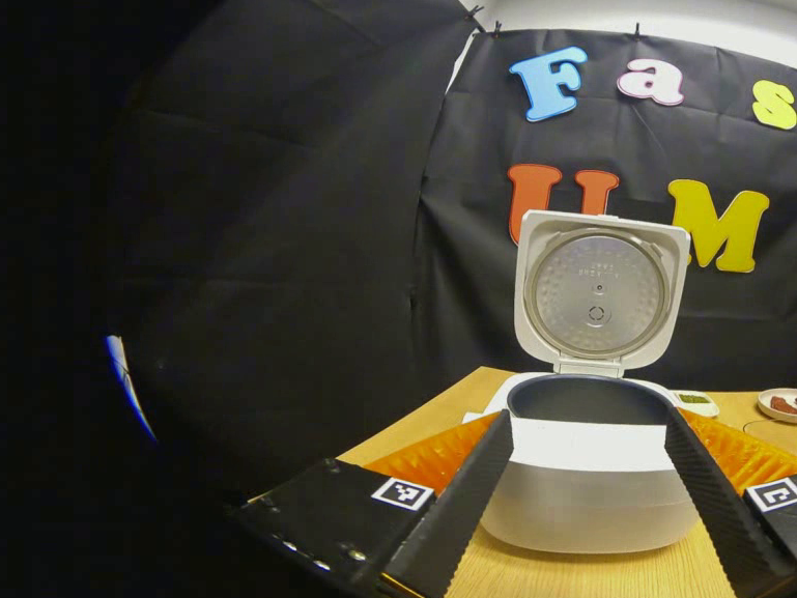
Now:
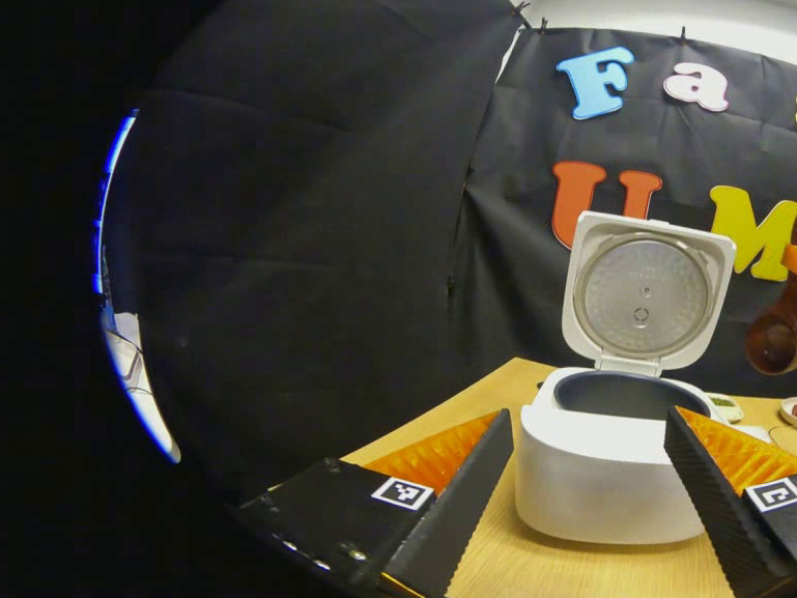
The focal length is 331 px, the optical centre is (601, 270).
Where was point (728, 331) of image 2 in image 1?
[693, 326]
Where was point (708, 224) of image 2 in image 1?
[667, 219]
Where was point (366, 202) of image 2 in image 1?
[322, 215]
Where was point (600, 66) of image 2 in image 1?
[553, 67]
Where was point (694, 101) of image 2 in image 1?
[649, 96]
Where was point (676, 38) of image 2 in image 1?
[630, 35]
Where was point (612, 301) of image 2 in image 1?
[564, 300]
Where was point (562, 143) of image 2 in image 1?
[516, 146]
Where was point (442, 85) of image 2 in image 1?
[394, 93]
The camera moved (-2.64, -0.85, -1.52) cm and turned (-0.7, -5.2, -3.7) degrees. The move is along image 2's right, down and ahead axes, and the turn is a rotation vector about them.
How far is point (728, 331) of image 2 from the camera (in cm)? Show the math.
Same point in image 1: (693, 326)
Lens distortion: too large to triangulate
Estimated depth ≈ 91.6 cm
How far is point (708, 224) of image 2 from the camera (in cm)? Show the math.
Same point in image 1: (667, 219)
Lens distortion: too large to triangulate
Estimated depth ≈ 90.6 cm
